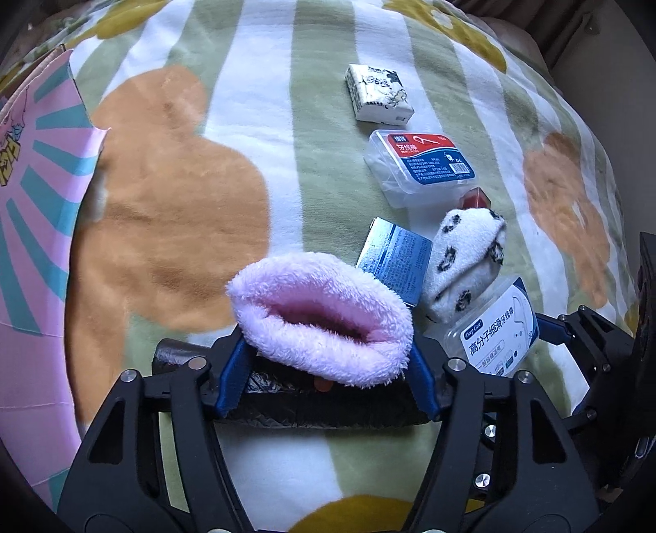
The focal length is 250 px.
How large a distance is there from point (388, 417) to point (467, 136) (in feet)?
0.83

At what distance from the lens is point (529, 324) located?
0.13 m

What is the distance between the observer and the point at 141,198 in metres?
0.12

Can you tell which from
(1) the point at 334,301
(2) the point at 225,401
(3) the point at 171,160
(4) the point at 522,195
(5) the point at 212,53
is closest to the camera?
(2) the point at 225,401

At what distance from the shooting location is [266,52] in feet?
0.62

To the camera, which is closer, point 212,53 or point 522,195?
point 212,53

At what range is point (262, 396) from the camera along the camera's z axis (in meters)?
0.09

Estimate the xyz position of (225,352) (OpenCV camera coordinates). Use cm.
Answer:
(-3.8, 3.7, 8.2)

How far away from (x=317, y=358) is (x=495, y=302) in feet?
0.37

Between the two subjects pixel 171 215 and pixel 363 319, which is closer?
pixel 363 319

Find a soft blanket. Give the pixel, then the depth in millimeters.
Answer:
(262, 135), 161 millimeters

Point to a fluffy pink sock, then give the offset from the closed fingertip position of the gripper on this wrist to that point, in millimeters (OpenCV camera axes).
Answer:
(324, 320), offset (-1, -7, -33)

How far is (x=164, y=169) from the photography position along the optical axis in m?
0.13

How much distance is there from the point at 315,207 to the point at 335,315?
7.5 centimetres

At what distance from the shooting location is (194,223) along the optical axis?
5.10 inches

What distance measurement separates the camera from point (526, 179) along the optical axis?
0.731 ft

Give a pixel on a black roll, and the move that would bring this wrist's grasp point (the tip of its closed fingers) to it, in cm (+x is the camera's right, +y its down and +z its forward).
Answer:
(311, 404), offset (-0.7, 3.4, -3.3)

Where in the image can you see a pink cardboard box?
(37, 229)

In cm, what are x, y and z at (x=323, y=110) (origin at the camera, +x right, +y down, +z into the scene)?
(-0.4, -11.3, 18.1)

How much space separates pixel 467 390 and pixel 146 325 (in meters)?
0.15

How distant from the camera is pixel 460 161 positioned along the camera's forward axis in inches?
6.39
